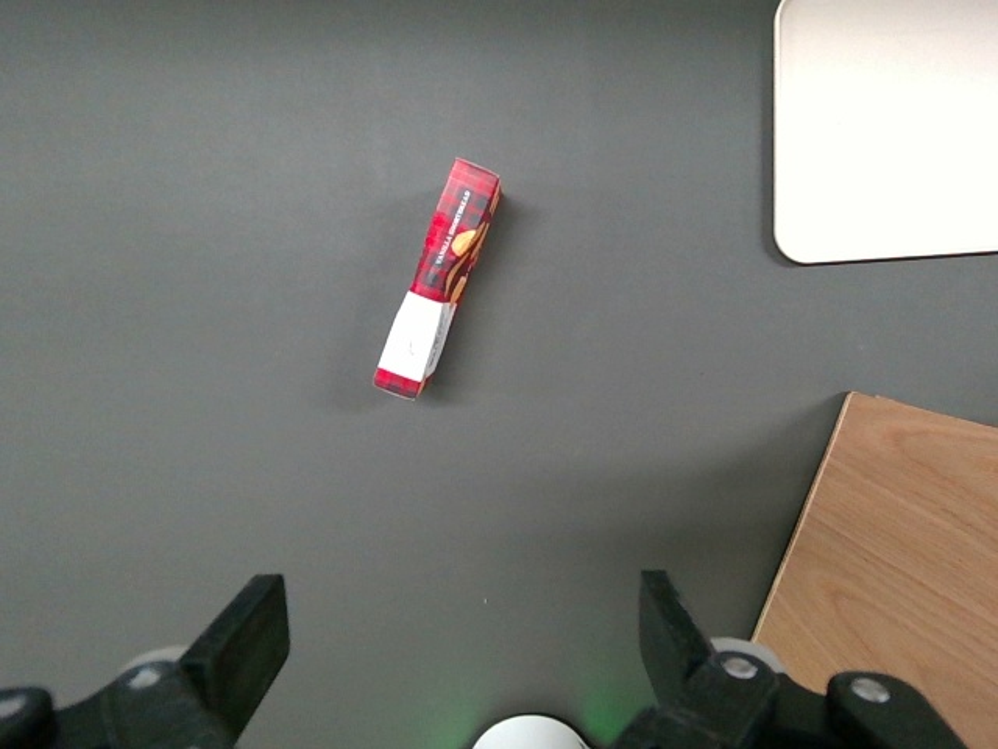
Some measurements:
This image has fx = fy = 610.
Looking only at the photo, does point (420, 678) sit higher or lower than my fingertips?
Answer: lower
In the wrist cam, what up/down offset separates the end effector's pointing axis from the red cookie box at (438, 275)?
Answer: up: 8.3 centimeters
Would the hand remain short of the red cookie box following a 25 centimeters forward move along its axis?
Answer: yep
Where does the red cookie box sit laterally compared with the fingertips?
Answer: left: 4.1 centimeters
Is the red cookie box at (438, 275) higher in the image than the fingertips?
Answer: yep
